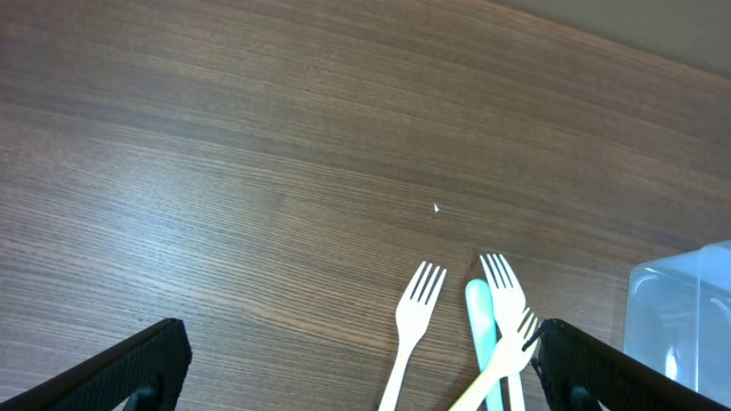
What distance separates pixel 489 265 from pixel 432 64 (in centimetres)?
20.5

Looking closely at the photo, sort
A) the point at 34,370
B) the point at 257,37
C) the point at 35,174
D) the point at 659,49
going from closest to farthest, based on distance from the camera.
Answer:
1. the point at 34,370
2. the point at 35,174
3. the point at 257,37
4. the point at 659,49

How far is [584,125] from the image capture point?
0.37 meters

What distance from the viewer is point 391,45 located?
0.37 meters

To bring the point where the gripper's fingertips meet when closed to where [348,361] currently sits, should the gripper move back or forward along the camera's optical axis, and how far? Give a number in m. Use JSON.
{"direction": "forward", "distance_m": 0.177}

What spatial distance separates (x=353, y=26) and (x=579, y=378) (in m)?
0.37

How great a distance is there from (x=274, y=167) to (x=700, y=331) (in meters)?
0.39

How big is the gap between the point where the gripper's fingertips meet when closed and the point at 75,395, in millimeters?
58

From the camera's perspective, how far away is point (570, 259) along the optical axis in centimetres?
32.3

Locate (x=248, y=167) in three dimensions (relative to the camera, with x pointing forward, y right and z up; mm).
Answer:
(309, -98, 33)

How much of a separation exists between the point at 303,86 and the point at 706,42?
438 millimetres

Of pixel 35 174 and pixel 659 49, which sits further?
pixel 659 49

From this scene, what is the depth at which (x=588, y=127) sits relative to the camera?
0.37 meters

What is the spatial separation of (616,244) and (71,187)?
46.1 cm

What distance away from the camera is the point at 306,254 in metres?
0.29

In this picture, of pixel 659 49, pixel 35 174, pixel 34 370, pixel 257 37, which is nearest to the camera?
pixel 34 370

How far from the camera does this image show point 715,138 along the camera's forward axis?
1.286 ft

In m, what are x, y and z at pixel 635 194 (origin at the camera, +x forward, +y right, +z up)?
(0.355, 0.261, 0.011)

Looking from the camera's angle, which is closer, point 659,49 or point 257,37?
point 257,37

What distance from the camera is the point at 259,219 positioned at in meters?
0.30

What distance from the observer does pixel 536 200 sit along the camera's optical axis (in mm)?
338

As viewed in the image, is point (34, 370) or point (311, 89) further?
point (311, 89)

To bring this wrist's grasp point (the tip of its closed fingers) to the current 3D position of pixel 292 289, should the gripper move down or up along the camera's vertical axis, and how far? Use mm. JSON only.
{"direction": "down", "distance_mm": 30}

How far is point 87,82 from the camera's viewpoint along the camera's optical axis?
313 millimetres

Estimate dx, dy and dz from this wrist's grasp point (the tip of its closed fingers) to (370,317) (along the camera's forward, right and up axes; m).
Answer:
(0.189, 0.004, -0.052)

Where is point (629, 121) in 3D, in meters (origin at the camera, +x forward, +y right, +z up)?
(0.383, 0.276, 0.089)

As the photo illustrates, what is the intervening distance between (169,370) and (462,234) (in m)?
0.26
